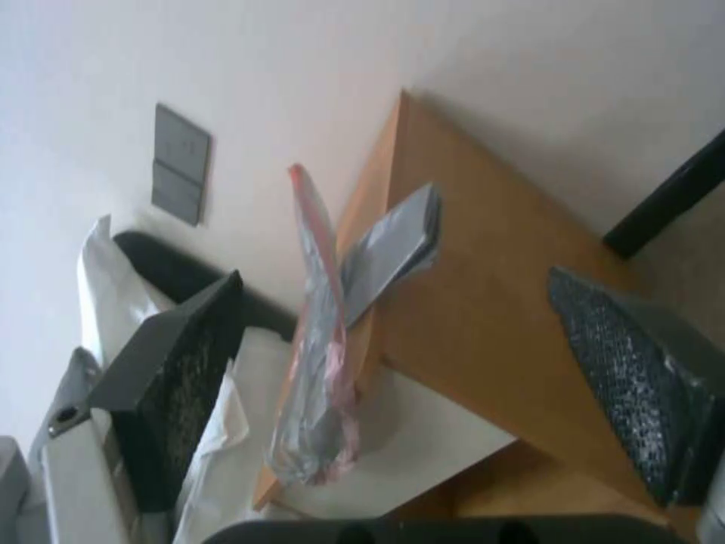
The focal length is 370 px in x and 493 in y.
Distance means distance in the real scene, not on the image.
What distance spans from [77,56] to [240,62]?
262 mm

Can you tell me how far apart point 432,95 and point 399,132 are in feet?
0.325

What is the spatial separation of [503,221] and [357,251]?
226 millimetres

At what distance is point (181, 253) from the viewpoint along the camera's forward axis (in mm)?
779

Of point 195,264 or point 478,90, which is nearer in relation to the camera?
point 478,90

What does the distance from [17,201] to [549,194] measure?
101.3 cm

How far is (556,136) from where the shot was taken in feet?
1.715

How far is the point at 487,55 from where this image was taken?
47.3 centimetres

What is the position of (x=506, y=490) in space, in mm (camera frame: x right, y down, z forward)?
(244, 279, 621)

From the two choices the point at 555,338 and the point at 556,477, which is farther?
the point at 556,477

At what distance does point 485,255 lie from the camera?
1.367 ft

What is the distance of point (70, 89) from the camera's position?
589 mm

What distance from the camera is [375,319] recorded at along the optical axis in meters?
0.302

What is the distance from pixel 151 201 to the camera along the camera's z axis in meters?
0.702

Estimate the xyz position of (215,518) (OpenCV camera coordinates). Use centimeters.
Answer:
(-24.3, 30.5, 60.1)

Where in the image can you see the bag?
(320, 332)

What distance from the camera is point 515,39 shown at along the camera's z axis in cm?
45.9

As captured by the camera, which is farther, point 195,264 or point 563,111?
point 195,264
